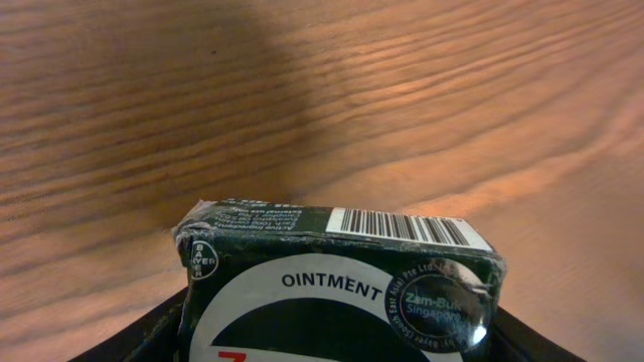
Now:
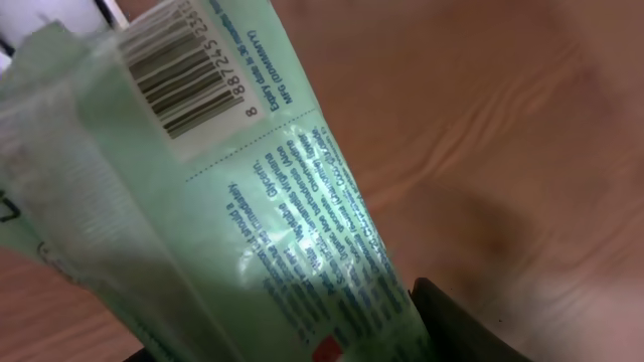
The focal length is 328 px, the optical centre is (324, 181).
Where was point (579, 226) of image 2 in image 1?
out of view
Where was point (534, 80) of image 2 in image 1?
out of view
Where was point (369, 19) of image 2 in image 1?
out of view
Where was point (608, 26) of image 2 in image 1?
out of view
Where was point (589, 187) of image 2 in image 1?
out of view
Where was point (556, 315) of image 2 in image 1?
out of view
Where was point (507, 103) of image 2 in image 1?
out of view
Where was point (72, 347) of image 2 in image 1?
out of view
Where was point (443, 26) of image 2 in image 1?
out of view
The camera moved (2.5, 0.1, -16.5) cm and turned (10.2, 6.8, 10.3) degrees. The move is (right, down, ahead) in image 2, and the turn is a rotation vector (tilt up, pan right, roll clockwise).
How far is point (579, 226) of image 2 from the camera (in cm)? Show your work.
In image 1: out of view, so can't triangulate
Depth by eye ≈ 48.4 cm
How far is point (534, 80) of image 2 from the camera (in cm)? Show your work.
In image 1: out of view, so can't triangulate
Depth by eye ≈ 54.7 cm
